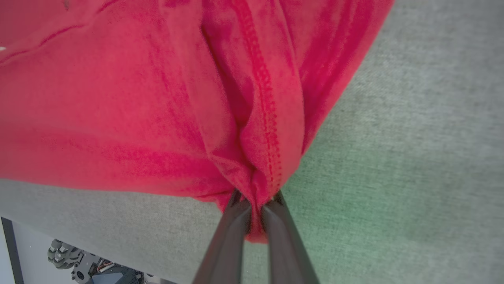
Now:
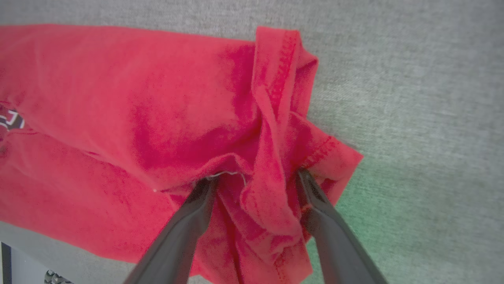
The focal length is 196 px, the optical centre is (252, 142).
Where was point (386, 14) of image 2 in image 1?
out of view
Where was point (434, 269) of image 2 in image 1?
[468, 165]
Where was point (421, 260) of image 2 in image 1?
[454, 154]
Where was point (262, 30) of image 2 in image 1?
out of view
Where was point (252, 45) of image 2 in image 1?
out of view
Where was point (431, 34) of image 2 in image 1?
out of view
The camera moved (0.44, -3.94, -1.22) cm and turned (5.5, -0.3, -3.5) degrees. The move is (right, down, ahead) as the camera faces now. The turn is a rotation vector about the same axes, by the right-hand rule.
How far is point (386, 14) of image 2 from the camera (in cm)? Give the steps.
Match in image 1: out of view, so can't triangulate
Estimated depth ≈ 8.9 cm
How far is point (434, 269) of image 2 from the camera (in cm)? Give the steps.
Match in image 1: (468, 165)
Lens distortion: too large to triangulate
Estimated depth ≈ 9.2 cm
